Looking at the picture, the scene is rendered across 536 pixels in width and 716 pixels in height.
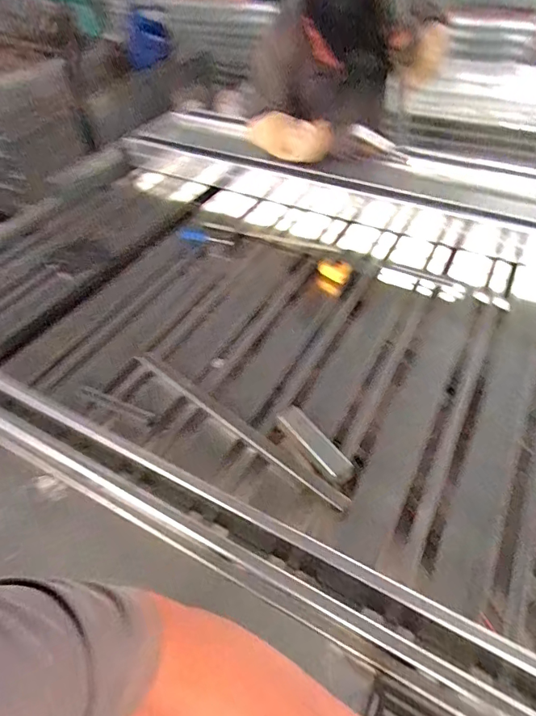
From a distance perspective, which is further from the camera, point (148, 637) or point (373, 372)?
point (373, 372)

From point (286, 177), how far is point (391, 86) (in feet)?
1.607

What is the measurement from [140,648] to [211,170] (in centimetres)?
162.0

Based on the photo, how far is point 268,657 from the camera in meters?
0.348

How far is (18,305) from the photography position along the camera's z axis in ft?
3.992

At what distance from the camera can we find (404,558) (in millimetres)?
725

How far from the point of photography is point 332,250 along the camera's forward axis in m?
1.337

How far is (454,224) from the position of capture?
1.397 metres

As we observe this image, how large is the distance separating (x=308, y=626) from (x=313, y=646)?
2.3 cm

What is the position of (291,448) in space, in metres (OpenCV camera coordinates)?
(0.046, 0.175, 0.867)

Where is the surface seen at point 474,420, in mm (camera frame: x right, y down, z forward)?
(414, 126, 901)

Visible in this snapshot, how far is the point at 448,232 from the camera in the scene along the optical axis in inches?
54.12

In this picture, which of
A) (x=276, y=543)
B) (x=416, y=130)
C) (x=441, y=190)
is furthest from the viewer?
(x=416, y=130)

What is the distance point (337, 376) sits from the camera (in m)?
1.007

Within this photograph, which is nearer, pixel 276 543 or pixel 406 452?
pixel 276 543

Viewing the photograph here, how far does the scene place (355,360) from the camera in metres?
1.043

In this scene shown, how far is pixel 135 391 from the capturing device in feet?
3.319

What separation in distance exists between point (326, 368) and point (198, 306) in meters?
0.392

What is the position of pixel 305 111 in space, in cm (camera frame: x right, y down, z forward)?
(12.4, -81.4, 148.2)

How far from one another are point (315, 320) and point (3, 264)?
2.805ft

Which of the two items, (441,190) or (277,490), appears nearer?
(277,490)

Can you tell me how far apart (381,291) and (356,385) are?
0.347 meters

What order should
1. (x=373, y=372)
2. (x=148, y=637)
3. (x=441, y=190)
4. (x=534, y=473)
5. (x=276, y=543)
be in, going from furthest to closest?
1. (x=441, y=190)
2. (x=373, y=372)
3. (x=534, y=473)
4. (x=276, y=543)
5. (x=148, y=637)
